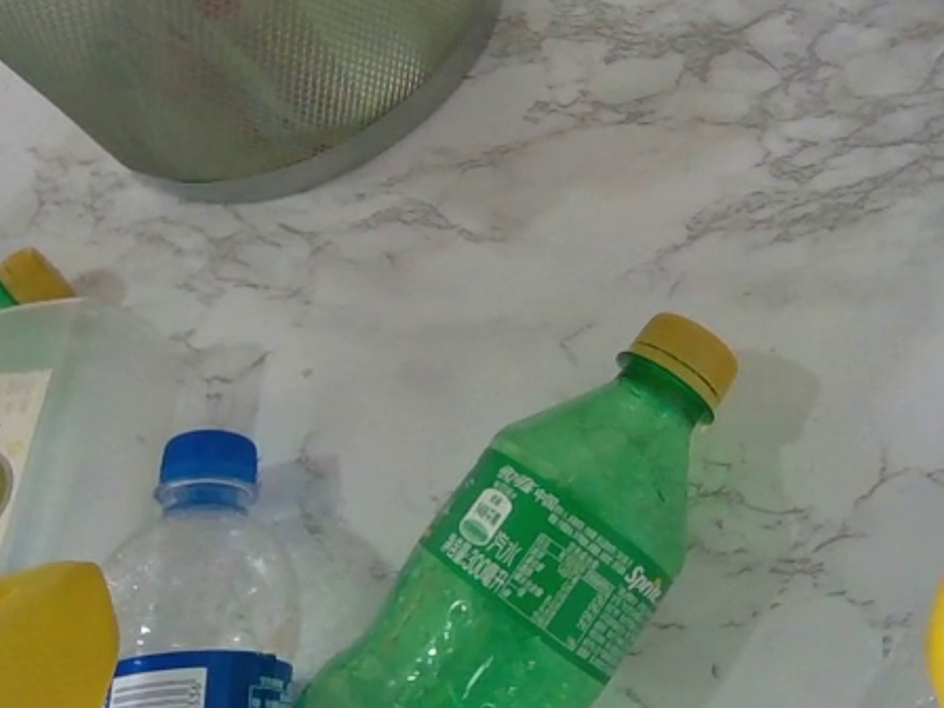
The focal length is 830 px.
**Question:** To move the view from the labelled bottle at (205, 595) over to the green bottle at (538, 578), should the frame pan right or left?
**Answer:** Right.

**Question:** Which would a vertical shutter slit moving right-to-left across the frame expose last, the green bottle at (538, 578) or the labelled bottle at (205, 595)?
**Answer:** The labelled bottle.

